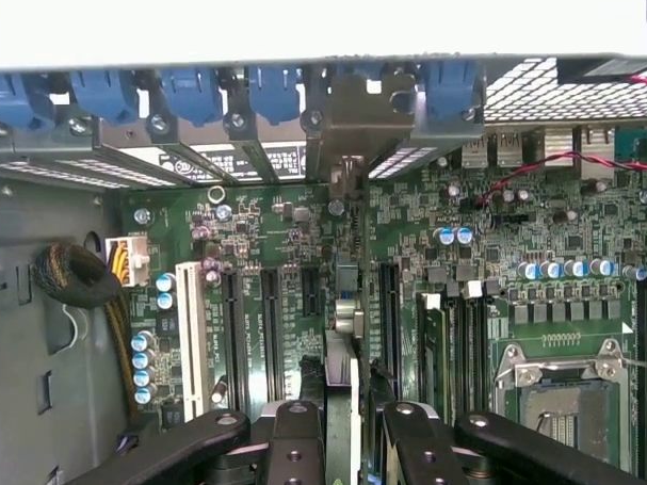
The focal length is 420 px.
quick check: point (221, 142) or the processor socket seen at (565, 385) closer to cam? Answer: point (221, 142)
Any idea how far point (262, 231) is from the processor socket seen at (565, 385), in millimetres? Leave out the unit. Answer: 185
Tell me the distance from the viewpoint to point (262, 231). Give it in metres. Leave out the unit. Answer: 0.219
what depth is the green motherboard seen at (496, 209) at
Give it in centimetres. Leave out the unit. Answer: 22.3
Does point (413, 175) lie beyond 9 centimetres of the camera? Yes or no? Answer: Yes
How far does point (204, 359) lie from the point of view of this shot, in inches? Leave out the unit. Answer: 8.4
